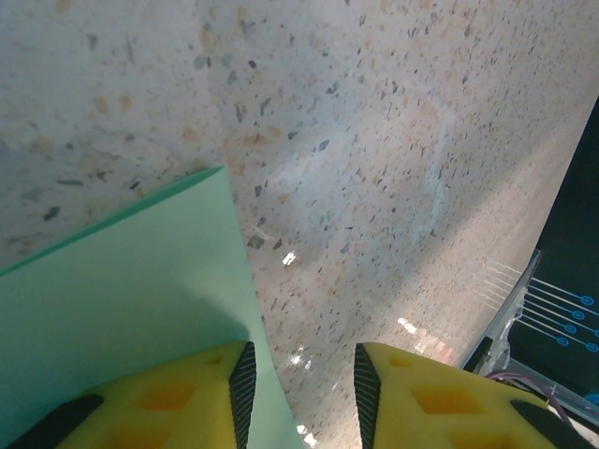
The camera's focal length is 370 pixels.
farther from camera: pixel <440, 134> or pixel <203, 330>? pixel <440, 134>
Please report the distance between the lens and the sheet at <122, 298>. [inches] 2.5 inches
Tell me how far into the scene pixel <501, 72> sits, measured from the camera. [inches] 6.2 inches
